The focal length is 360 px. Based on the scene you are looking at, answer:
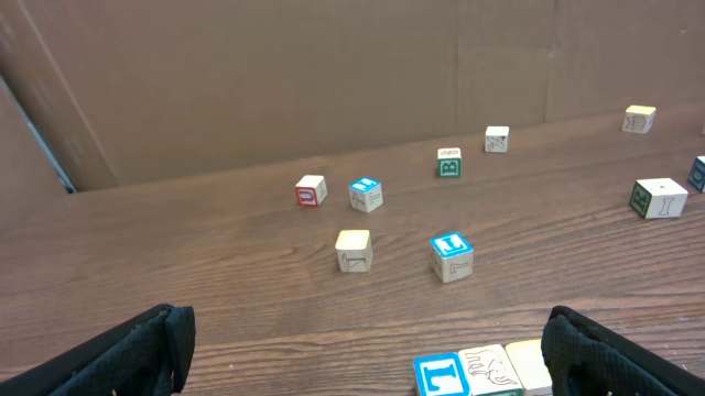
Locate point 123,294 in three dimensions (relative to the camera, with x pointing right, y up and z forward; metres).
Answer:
(-0.244, -0.101, 0.376)

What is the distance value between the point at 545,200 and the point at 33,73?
2.527ft

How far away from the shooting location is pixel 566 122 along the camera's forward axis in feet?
1.879

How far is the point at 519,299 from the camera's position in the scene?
29.1 cm

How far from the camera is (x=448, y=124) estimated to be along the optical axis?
59.7 centimetres

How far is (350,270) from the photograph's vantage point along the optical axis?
0.350 m

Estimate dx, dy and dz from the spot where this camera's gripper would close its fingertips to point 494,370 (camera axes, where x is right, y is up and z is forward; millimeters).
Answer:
(85, -70, 119)

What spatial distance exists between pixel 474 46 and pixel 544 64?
11.7cm

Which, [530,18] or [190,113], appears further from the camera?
[190,113]

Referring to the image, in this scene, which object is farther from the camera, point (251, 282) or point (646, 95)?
point (646, 95)

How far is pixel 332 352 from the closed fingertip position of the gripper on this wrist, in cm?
20.1

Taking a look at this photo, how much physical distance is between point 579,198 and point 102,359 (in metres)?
0.445

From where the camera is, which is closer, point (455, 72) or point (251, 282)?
point (251, 282)

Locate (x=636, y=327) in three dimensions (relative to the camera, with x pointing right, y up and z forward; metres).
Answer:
(0.203, -0.093, 0.255)

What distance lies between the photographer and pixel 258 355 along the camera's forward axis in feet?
0.933

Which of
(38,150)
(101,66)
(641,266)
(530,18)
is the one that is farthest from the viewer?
(38,150)

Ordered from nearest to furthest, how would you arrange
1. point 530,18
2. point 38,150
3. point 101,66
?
1. point 530,18
2. point 101,66
3. point 38,150

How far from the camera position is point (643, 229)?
338 millimetres

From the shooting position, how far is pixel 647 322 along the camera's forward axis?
256mm

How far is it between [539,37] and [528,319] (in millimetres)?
442

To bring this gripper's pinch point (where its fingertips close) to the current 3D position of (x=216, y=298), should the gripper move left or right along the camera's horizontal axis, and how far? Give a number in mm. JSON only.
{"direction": "left", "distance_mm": 134}

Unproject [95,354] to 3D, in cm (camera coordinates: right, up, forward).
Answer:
(-4.8, -2.9, 6.6)

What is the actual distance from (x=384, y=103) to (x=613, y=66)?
359mm

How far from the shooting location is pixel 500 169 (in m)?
0.474

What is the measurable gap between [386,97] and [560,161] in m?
0.269

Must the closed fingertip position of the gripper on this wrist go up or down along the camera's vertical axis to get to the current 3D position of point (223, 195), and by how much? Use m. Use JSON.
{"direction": "up", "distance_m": 0.039}

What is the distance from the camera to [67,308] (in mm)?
371
